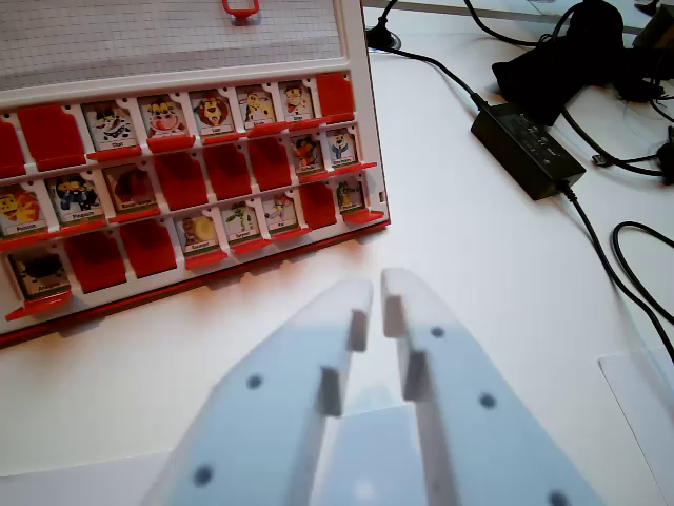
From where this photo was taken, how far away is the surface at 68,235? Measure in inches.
8.8
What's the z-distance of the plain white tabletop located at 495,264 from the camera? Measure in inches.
13.0
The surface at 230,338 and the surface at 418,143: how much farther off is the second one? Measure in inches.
6.0
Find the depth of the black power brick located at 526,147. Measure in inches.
15.3
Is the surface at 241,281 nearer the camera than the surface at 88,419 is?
No.
